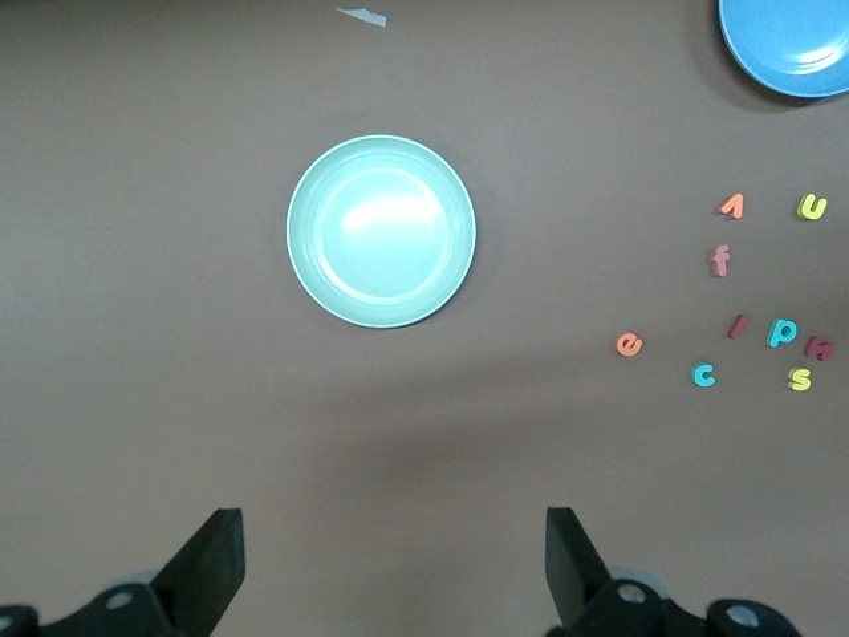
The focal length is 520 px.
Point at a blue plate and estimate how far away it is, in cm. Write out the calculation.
Position in the image: (381, 215)
Endpoints: (381, 136), (381, 327)
Span in pixels = 327 - 136 = 191 px
Real span ≈ 19.7 cm
Depth = focal length * real span / span in pixels = 520 * 19.7 / 191 = 53.6 cm
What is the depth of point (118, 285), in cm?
56.5
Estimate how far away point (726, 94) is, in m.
0.533
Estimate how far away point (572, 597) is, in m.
0.122
